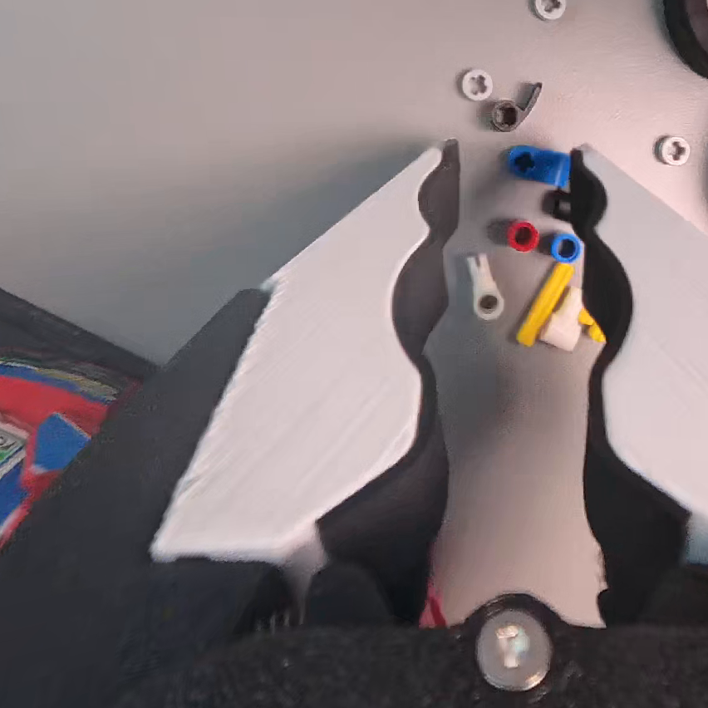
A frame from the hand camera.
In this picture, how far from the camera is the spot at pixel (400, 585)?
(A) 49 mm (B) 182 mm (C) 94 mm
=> B
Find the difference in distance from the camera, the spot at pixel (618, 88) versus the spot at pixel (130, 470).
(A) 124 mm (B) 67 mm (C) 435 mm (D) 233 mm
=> B
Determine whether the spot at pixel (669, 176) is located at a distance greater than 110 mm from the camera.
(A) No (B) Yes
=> B
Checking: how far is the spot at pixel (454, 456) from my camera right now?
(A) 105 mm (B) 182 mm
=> B
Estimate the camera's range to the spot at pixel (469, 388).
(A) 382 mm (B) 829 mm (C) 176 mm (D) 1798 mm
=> C
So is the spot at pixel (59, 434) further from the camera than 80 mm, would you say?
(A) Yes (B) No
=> A
